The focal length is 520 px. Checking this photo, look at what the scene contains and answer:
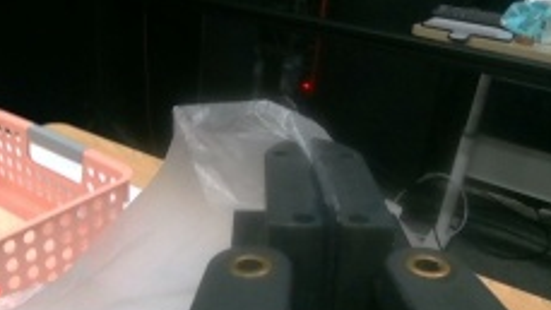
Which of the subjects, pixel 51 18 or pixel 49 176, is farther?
pixel 51 18

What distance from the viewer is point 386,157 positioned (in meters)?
2.040

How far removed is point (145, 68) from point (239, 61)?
0.331 m

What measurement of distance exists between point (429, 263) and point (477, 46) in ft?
3.766

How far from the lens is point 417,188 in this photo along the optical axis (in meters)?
1.930

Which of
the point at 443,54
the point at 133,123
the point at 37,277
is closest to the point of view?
the point at 37,277

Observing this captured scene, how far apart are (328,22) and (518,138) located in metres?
0.830

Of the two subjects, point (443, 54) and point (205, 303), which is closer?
point (205, 303)

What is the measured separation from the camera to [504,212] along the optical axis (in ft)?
6.365

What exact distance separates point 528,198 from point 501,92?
44.1 cm

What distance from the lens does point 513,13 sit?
50.64 inches

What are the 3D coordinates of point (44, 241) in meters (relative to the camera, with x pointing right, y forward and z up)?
(-0.165, 0.369, -0.062)

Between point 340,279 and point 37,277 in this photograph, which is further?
point 37,277

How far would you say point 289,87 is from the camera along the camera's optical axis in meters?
2.153

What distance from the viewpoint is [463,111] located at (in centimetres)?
177.1

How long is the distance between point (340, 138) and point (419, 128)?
0.372 meters

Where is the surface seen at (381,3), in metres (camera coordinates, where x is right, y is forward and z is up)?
(0.414, 2.076, 0.595)

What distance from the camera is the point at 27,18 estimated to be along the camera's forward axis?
1.459 metres

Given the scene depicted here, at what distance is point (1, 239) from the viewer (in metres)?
0.334

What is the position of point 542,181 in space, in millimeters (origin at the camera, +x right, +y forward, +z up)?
(828, 1633, -83)

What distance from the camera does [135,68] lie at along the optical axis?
163.3cm

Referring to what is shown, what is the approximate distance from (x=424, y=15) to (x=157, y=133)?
108.6cm

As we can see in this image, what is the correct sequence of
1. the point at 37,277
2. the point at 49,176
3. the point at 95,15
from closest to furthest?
the point at 37,277 → the point at 49,176 → the point at 95,15
